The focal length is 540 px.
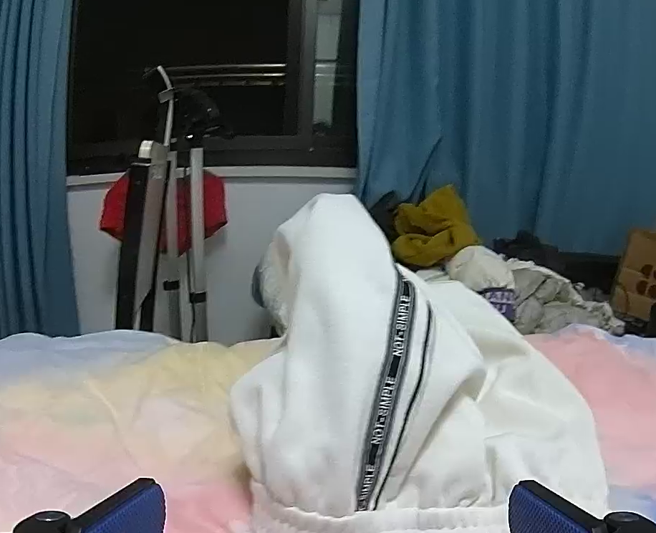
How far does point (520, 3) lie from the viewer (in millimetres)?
1650

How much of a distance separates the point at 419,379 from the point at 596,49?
1855mm

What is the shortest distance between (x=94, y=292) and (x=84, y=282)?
0.188ft

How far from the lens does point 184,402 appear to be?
56.1 cm

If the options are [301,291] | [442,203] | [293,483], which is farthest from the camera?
[442,203]

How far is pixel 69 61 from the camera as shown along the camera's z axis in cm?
182.2

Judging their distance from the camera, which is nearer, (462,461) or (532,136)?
(462,461)

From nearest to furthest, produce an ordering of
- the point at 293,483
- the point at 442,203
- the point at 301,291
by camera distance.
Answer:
the point at 293,483 < the point at 301,291 < the point at 442,203

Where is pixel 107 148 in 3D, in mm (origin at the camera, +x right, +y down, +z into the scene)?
(-811, -458, 1879)

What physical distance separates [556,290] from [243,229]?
103.4 centimetres

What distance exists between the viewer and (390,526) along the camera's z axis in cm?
32.0

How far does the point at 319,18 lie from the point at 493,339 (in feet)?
5.79

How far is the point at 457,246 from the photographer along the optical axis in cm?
138.0

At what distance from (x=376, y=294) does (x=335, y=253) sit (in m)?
0.05

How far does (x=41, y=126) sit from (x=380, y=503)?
186.9cm

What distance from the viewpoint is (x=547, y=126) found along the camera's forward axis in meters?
1.77

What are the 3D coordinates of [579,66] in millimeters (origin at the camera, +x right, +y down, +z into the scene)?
(892, -754, 1737)

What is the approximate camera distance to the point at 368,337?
1.202 feet

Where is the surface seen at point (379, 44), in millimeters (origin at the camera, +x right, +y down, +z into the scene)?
(155, -707, 1617)

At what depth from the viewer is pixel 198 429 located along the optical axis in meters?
0.52

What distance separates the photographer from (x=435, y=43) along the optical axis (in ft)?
5.41

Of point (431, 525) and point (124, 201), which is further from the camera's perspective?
point (124, 201)

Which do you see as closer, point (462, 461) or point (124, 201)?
point (462, 461)
